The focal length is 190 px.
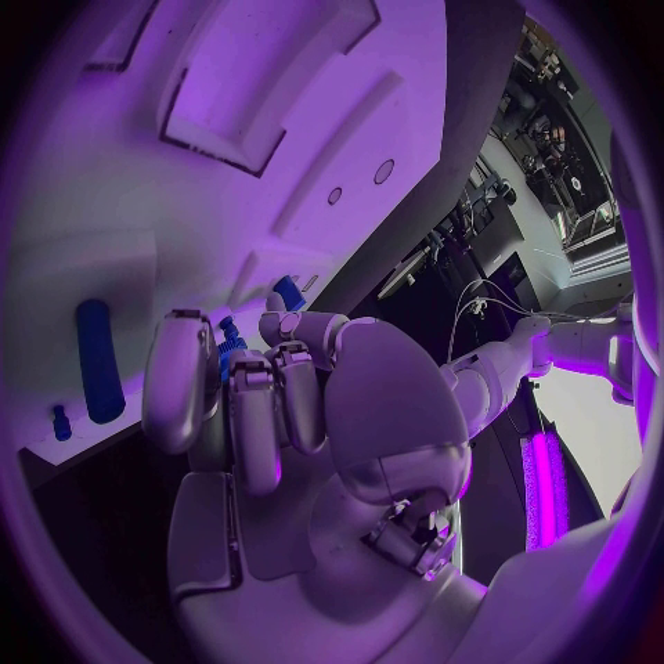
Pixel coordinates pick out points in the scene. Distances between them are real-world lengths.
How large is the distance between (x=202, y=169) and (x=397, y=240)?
1.240 ft

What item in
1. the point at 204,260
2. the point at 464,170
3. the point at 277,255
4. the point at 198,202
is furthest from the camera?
the point at 464,170

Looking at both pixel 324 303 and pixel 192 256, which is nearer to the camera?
pixel 192 256

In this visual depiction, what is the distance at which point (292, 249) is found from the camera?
5.63 inches

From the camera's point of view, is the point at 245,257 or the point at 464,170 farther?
the point at 464,170

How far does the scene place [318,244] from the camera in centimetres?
15.9

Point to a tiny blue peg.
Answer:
(61,419)

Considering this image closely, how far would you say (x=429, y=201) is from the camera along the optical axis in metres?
0.294

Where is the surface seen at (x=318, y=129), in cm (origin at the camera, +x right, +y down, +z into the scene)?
(-0.4, -8.5, 7.6)

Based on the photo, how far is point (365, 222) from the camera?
18.8 cm

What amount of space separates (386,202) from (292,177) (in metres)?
0.130

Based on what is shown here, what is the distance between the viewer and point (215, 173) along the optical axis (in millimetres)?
61

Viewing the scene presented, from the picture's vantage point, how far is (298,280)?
0.607ft

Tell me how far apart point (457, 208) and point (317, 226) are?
70.3cm

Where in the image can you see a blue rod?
(98,360)

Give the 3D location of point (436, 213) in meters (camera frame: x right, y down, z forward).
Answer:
(0.287, -0.249, 0.401)

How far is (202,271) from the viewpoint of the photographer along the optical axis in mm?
98

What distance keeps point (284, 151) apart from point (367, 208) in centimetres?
10.9

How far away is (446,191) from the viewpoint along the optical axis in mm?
306
